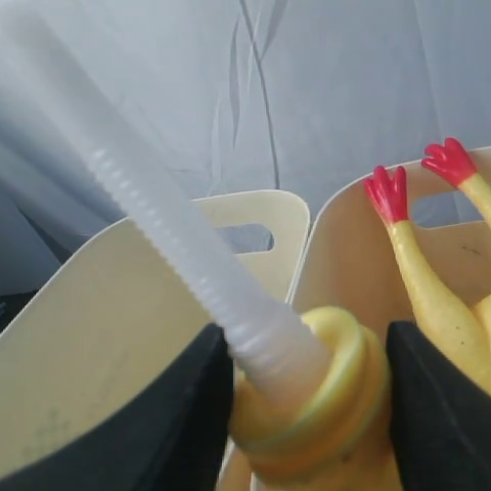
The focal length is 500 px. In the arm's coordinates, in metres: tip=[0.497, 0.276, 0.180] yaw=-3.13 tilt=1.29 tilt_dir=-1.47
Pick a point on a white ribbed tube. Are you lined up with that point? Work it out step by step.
White ribbed tube: at (177, 247)
Where the gripper would land if it went straight down: (306, 357)
Gap right in the picture ≈ -0.015 m
Gap up in the picture ≈ 0.000 m
Picture right, in the arm's axes = (cos(yaw), sin(yaw)) = (cos(-3.13), sin(-3.13)) = (-1.000, -0.012)
Picture up, in the arm's axes = (-sin(yaw), cos(yaw)) = (0.012, -1.000)
Move = gap right · picture right + gap up · picture up = -0.015 · (-1.000, -0.012) + 0.000 · (0.012, -1.000) = (0.015, 0.000) m
Goal = tip + move = (0.497, 0.276) + (0.015, 0.000) = (0.512, 0.276) m
Length of the move = √(0.015² + 0.000²) = 0.015 m
Lined up (within 0.02 m)? 0.015 < 0.02, so yes
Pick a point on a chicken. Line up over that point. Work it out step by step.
Chicken: at (321, 418)
Where the gripper would land if it went straight down: (306, 357)
Gap right in the picture ≈ 0.007 m
Gap up in the picture ≈ -0.023 m
Picture right, in the arm's axes = (cos(yaw), sin(yaw)) = (cos(-3.13), sin(-3.13)) = (-1.000, -0.012)
Picture up, in the arm's axes = (-sin(yaw), cos(yaw)) = (0.012, -1.000)
Move = gap right · picture right + gap up · picture up = 0.007 · (-1.000, -0.012) + (-0.023) · (0.012, -1.000) = (-0.007, 0.023) m
Goal = tip + move = (0.497, 0.276) + (-0.007, 0.023) = (0.490, 0.299) m
Length of the move = √((-0.007)² + 0.023²) = 0.024 m
Already lined up (within 0.02 m)? 0.024 ≥ 0.02, so no
